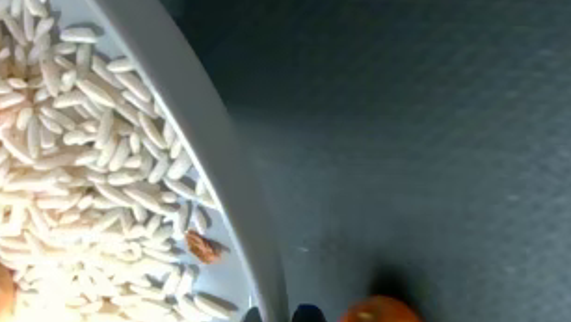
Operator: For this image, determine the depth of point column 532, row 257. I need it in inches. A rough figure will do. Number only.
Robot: 8
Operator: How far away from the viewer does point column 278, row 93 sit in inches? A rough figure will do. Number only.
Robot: 8
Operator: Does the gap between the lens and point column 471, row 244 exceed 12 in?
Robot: nope
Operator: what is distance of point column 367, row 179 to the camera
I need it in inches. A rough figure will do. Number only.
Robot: 8
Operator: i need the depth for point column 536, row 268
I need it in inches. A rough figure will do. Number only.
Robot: 8
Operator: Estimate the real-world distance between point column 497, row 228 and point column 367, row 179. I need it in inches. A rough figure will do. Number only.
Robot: 2
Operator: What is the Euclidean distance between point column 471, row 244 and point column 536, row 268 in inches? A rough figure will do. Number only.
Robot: 1
